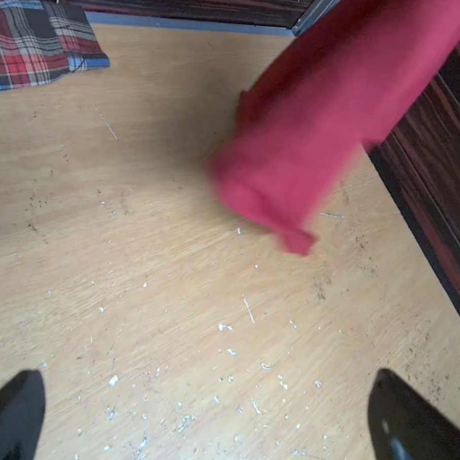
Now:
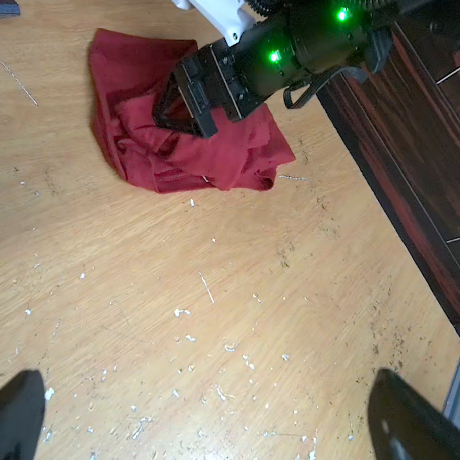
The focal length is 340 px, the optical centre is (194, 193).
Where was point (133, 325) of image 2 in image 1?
[184, 333]
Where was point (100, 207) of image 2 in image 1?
[161, 228]
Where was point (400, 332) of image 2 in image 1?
[437, 379]
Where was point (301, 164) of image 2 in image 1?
[341, 204]
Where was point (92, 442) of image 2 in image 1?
[145, 427]
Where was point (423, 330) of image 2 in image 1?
out of view
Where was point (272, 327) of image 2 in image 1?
[307, 353]
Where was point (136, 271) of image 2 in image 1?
[188, 287]
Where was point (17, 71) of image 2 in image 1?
[103, 111]
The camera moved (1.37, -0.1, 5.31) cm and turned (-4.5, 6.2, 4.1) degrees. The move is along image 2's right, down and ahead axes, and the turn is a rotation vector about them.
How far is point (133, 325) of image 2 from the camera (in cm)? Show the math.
Match in image 1: (184, 333)
Lens distortion: small, but non-square pixels can throw off triangulation
Depth ~ 29.8 cm
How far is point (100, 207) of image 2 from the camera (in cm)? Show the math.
Match in image 1: (161, 228)
Lens distortion: small
Without the rotation = (161, 228) rotated by (4.5, -6.2, -4.1) degrees = (125, 205)
Parallax in x = 125 - 100 = 25 px
Pixels from centre = 125 - 194 = -69 px
Depth = (focal length * move right - pixels from centre * move ahead) / parallax = (340 * 1.37 - (-69) * 5.31) / 25 = (465.8 - (-366.39)) / 25 = 832.19 / 25 = 33.3 cm
